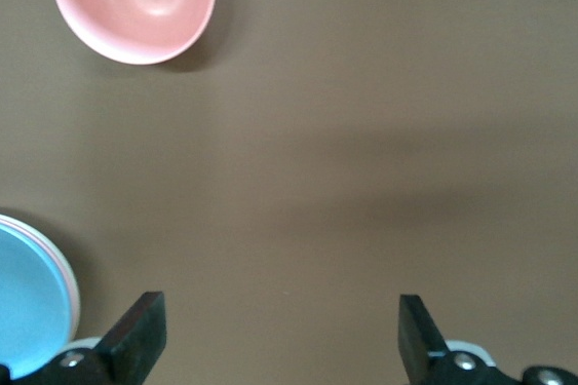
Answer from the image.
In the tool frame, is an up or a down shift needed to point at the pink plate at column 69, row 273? down
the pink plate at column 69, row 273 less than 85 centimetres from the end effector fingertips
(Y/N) Y
